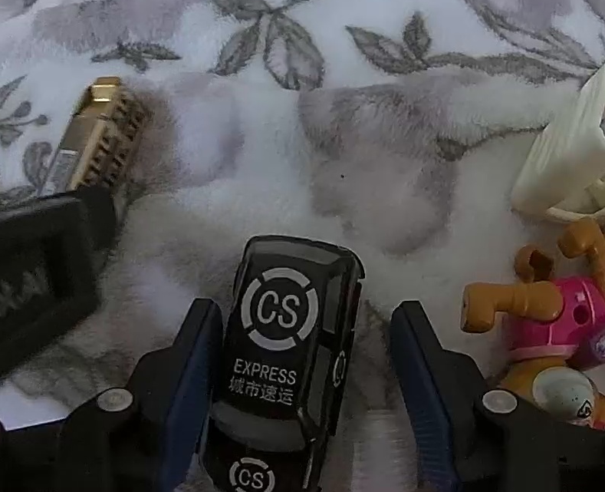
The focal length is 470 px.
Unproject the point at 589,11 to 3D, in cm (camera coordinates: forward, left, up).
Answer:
(15.9, -12.6, 9.8)

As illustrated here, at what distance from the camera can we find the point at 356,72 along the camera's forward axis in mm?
155

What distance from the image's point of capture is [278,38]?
0.161m

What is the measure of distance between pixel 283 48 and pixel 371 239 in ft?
0.253

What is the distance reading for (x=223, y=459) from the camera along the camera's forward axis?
106mm

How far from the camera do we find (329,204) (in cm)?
14.1

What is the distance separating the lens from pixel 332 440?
0.398ft

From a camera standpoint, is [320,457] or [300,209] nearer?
[320,457]

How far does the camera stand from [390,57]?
0.156 m

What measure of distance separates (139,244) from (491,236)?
108 mm

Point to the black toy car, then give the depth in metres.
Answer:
(285,368), 0.103 metres

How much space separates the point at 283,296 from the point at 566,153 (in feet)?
0.259

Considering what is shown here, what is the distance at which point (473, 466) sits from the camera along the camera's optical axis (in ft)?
0.212

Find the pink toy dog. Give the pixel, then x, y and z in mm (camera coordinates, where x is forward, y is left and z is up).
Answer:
[562, 322], at (103, -64, -21)

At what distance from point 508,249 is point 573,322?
3.7 centimetres

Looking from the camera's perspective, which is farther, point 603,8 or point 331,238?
point 603,8

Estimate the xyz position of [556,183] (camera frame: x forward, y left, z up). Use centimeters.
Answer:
(11.5, -6.9, 1.5)

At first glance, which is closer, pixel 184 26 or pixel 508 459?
pixel 508 459

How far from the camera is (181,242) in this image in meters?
0.141
